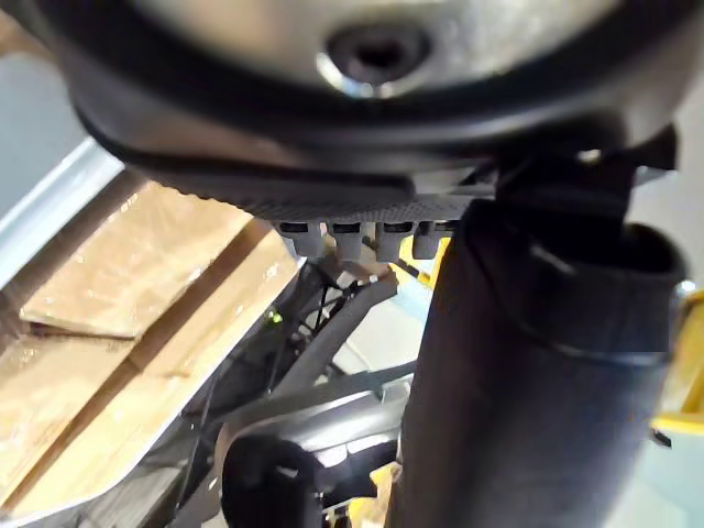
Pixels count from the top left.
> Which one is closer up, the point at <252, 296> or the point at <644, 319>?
The point at <644, 319>.
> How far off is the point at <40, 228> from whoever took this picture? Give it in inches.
10.0 in.
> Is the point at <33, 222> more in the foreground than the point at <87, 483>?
Yes.
